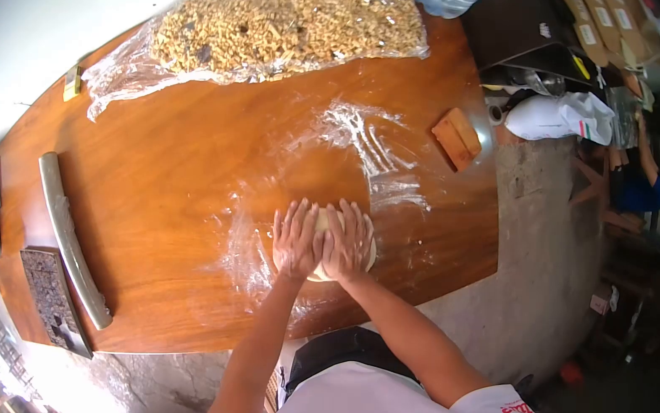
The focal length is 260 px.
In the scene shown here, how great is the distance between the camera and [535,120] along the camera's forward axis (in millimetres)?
1156

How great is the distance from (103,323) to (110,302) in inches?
2.95

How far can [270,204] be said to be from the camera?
0.539 metres

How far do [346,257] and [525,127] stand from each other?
158.2cm

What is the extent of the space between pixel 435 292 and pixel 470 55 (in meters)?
0.674

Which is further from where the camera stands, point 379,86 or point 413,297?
point 413,297

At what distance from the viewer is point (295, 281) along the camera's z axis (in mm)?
498

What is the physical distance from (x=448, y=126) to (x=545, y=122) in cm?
118.3

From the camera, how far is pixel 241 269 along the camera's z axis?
0.551 m

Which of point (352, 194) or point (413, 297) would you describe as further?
point (413, 297)

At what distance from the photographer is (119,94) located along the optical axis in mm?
415

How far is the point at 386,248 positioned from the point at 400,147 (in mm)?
235

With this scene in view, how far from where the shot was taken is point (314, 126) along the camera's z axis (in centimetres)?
52.4

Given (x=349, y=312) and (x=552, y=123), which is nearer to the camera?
(x=349, y=312)

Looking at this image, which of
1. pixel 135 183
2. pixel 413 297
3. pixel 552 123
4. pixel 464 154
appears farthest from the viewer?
pixel 552 123

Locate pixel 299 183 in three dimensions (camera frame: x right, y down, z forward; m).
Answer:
(-0.064, -0.047, 0.539)

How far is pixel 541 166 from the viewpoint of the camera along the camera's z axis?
1.552 meters

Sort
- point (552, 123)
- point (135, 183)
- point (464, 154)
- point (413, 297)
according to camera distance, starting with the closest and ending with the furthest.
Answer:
point (135, 183)
point (464, 154)
point (413, 297)
point (552, 123)

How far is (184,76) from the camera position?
17.51 inches

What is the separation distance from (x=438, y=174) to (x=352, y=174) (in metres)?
0.216

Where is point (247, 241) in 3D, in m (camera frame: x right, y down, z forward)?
(-0.180, 0.075, 0.541)

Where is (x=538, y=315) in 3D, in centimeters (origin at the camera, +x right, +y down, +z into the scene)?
(206.2, 102.6, 173.7)

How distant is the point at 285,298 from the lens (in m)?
0.443
